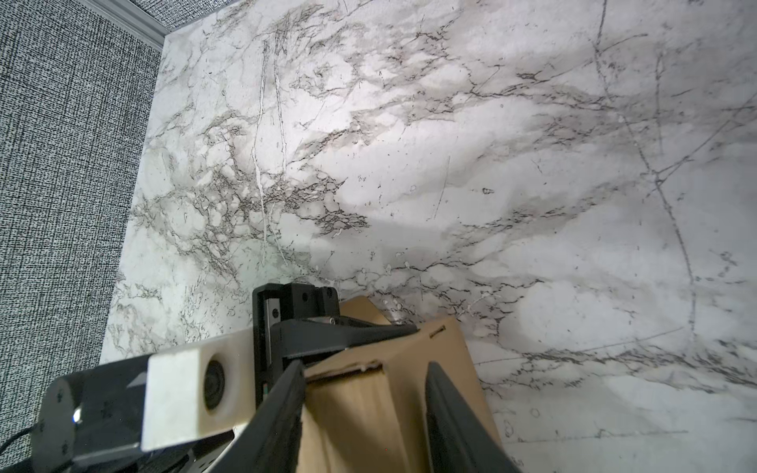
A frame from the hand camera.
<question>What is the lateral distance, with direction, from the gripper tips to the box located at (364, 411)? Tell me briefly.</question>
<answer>Maybe 0.002 m to the left.</answer>
